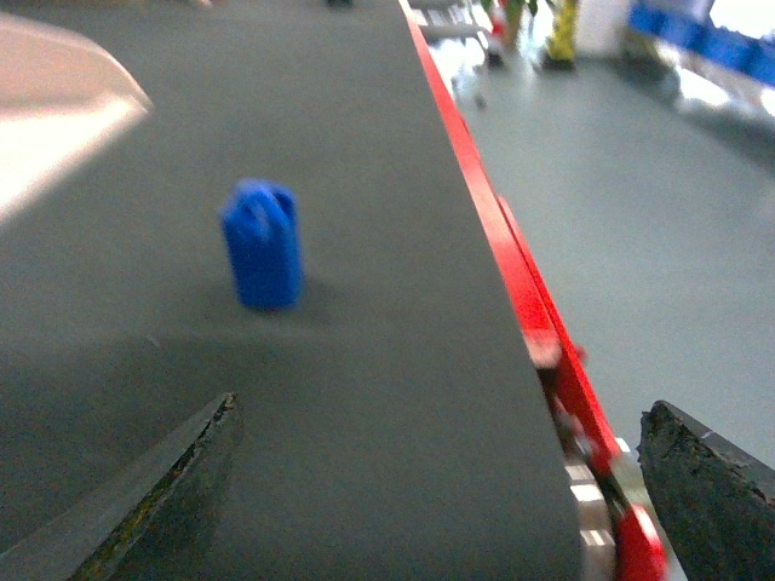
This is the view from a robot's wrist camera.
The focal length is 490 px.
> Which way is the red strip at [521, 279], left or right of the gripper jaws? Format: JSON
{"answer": "right"}
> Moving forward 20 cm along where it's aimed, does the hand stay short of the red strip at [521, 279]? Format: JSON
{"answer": true}
